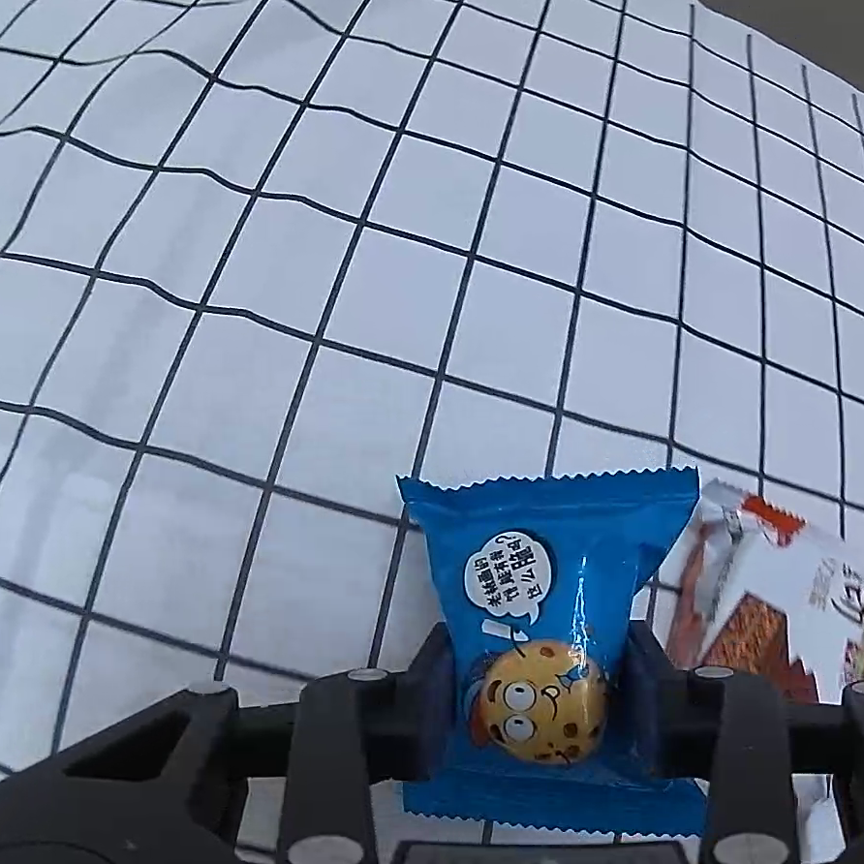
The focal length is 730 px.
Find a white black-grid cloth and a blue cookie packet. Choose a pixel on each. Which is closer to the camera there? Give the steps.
White black-grid cloth: at (195, 203), depth ≈ 20.4 cm
Blue cookie packet: at (539, 567), depth ≈ 14.4 cm
Depths: 14.4 < 20.4
Answer: blue cookie packet
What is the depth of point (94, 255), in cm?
18.6
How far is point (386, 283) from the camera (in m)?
0.219
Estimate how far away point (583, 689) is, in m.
0.130
